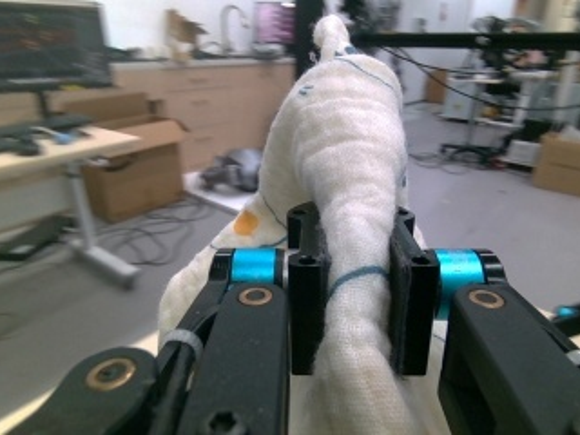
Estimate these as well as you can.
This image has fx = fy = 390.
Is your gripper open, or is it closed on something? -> It is closed on a piece of white fabric.
The cloth @ (345, 164) and pixel (459, 107): distance, in metres? No need to be exact. -> Around 5.7 m.
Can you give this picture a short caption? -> Robot gripper pinching white fabric in a lab
Work out how far the cloth @ (345, 164) is from the camera's viewpoint. (Unit: metres) No need to be exact. -> Around 0.1 m.
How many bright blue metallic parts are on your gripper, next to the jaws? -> Two
Depth to pixel (459, 107), please. (Unit: metres) No need to be exact. -> Around 5.1 m.
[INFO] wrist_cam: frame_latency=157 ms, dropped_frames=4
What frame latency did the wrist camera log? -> The logged frame latency was 157 ms.
